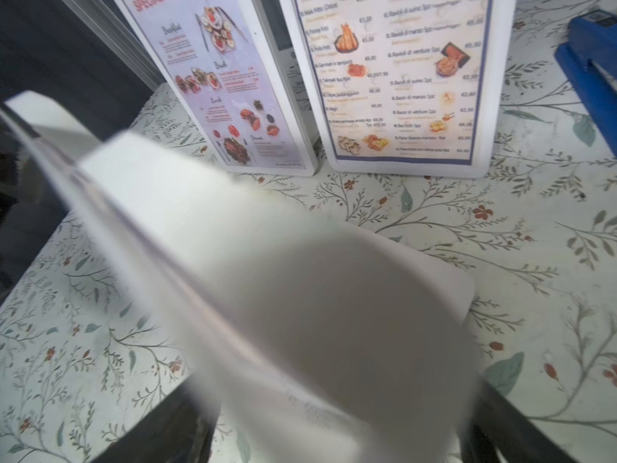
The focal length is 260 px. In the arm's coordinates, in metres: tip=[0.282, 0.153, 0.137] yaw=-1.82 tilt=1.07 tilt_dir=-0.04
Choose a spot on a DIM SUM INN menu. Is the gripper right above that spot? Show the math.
DIM SUM INN menu: at (397, 55)
Where the gripper would land: (400, 391)
Offset right in the picture: about 0.043 m
Offset up in the picture: about 0.210 m
Picture right, in the arm's axes = (cos(yaw), sin(yaw)) = (cos(-1.82), sin(-1.82)) = (-0.247, -0.969)
Picture up, in the arm's axes = (-sin(yaw), cos(yaw)) = (0.969, -0.247)
Move = offset right * picture right + offset up * picture up = 0.043 * (-0.247, -0.969) + 0.210 * (0.969, -0.247) = (0.193, -0.094) m
Goal = tip + move = (0.282, 0.153) + (0.193, -0.094) = (0.475, 0.059) m
Distance to move = sqrt(0.193^2 + (-0.094)^2) = 0.215 m
Lined up (within 0.02 m)? 0.215 >= 0.02, so no
